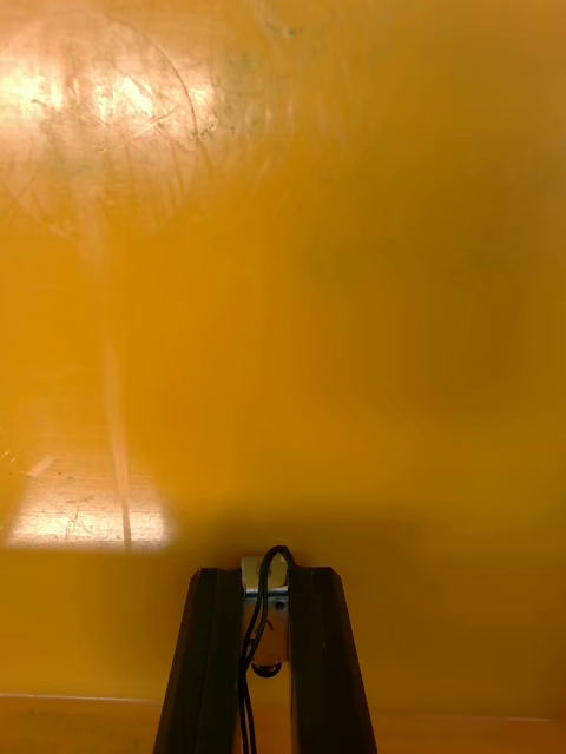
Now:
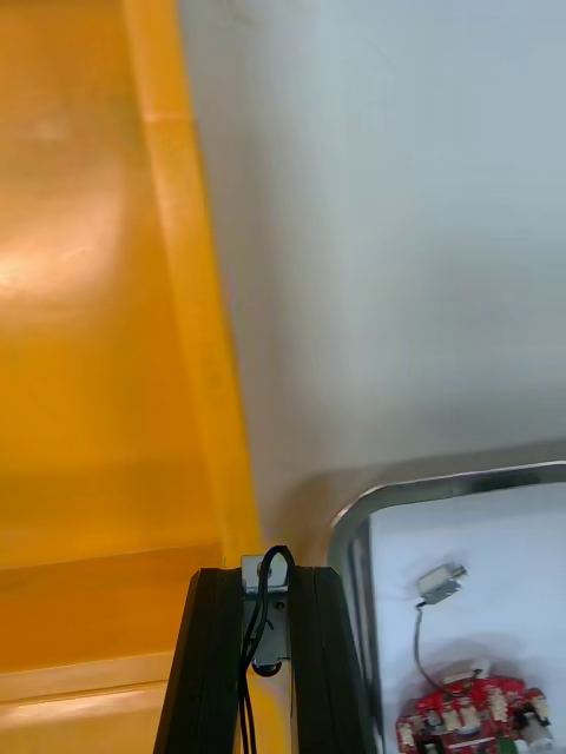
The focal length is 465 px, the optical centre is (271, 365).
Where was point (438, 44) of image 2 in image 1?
out of view
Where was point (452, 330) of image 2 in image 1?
out of view
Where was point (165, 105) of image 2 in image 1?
out of view
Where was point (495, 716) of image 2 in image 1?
out of view
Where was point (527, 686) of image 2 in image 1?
out of view
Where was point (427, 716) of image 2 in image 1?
out of view
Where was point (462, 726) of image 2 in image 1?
out of view
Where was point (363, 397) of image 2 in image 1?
out of view
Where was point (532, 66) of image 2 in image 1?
out of view
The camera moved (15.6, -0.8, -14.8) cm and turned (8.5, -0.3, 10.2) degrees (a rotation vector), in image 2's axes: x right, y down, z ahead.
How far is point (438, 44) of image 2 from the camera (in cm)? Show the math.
Match in image 1: out of view, so can't triangulate
Estimated depth ~ 19.9 cm
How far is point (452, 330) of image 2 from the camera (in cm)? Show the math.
Match in image 1: out of view, so can't triangulate
Estimated depth ~ 23.0 cm
